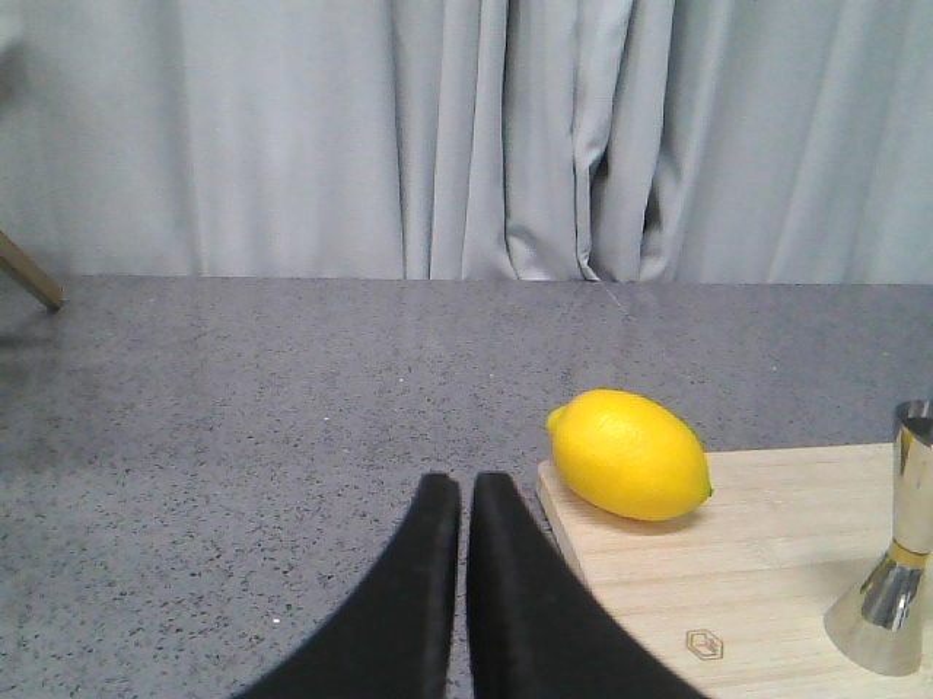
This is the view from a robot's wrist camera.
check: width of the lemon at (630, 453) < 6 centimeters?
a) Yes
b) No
b) No
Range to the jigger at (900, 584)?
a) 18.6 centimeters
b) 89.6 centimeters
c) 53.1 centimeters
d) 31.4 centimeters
d) 31.4 centimeters
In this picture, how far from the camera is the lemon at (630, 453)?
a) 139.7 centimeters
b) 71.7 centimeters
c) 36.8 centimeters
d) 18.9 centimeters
c) 36.8 centimeters
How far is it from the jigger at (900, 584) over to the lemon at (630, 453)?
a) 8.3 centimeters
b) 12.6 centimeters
b) 12.6 centimeters
